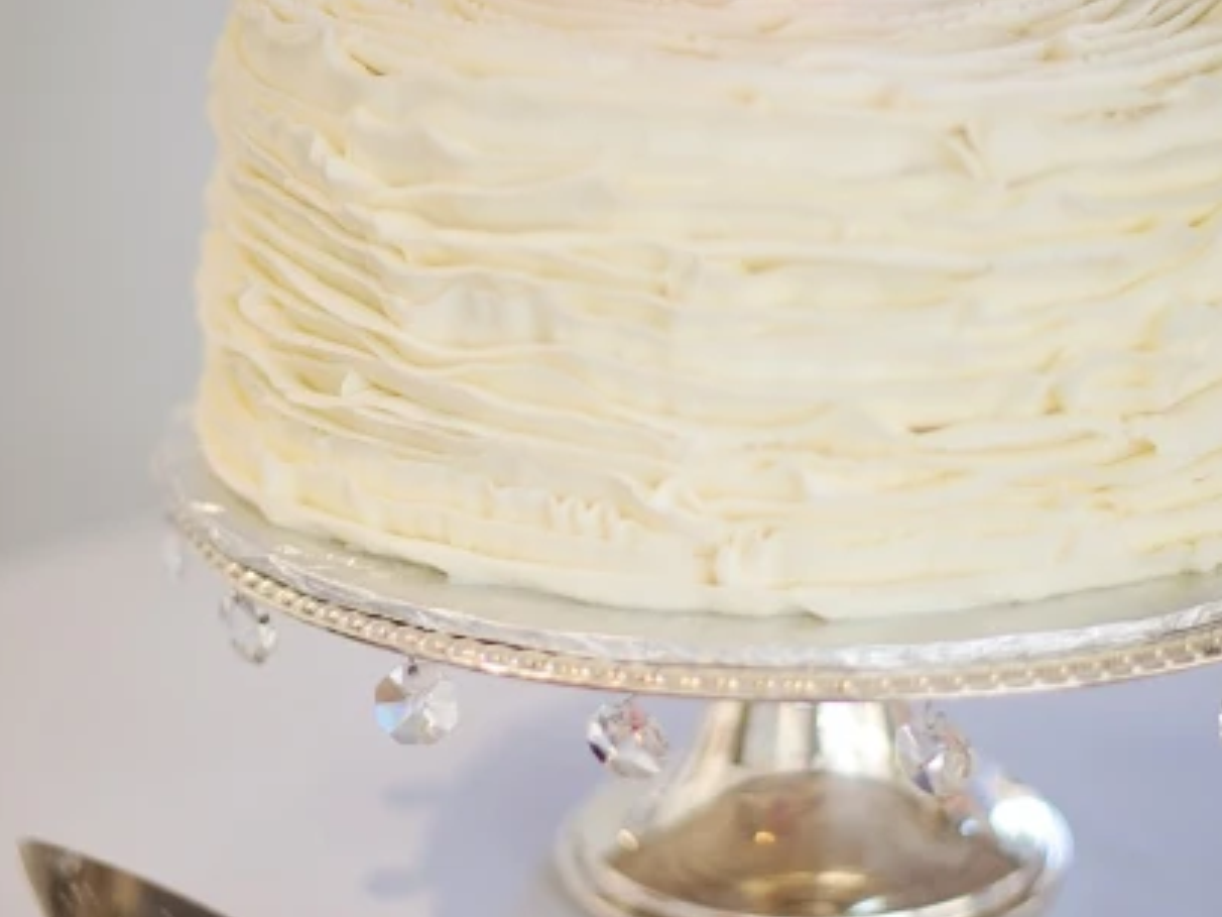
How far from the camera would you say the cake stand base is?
92.8 centimetres

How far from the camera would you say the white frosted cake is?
80.0 centimetres

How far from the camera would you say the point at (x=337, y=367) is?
85.2 centimetres

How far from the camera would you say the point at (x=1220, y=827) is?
95.1 centimetres

